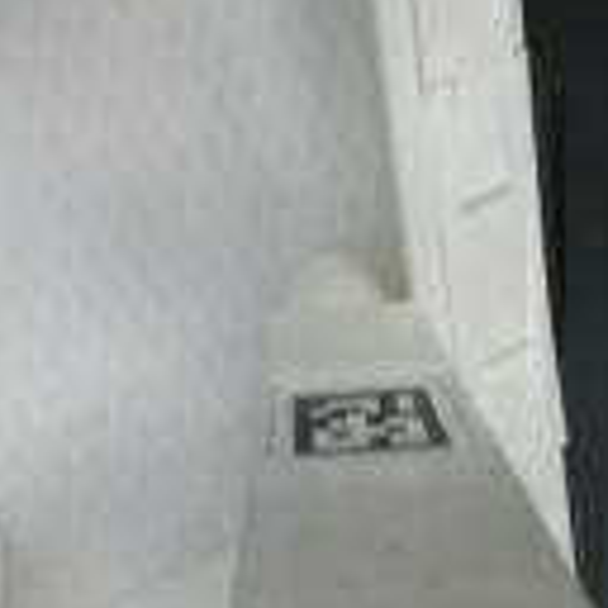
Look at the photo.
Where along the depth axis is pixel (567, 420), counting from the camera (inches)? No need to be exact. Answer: approx. 8 inches
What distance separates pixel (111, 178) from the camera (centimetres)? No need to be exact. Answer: approx. 18 centimetres
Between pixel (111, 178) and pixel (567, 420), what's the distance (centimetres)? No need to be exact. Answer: approx. 12 centimetres
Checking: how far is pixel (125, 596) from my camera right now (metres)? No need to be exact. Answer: approx. 0.20 metres
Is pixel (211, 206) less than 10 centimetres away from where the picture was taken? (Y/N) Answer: N
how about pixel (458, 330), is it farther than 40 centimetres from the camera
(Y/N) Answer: N
